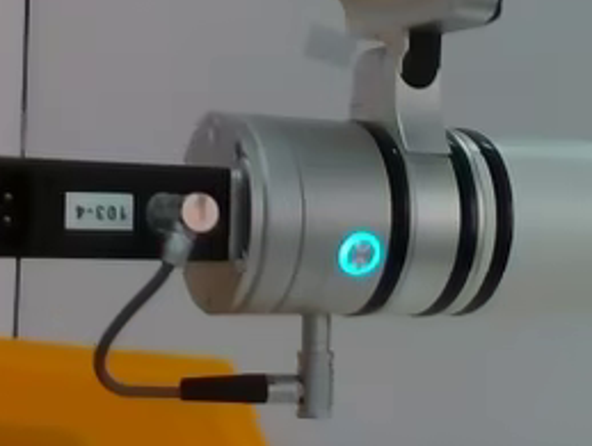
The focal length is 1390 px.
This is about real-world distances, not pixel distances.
The Euclidean distance from the point at (120, 30) to the point at (437, 348) measures 279 millimetres.
The point at (115, 433) sits 539 millimetres from the camera.
The picture puts the point at (312, 88) at a depth of 841 millimetres.
The estimated depth of the point at (108, 131) from the camera is 881 millimetres.
